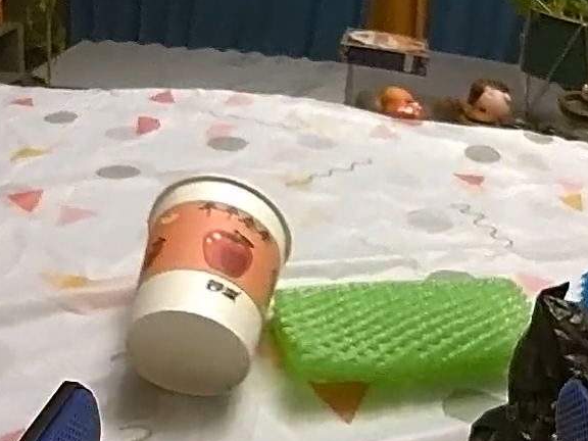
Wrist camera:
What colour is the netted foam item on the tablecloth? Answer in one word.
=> Green
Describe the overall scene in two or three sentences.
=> A paper cup with a fruit design stands next to a piece of netted foam on a white cloth patterned with triangles, dots and squiggles. Part of a shiny black plastic bag shows at the right, and the tips of a gripper show at the bottom. Some small round items, a box and a blue curtain-like backdrop are in the background.
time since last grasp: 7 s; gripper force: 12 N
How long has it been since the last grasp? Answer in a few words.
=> 7 s
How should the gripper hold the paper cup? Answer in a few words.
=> Gently, to avoid crushing it.
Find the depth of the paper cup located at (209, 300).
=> 234 millimeters.
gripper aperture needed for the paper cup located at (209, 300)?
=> 58 millimeters.
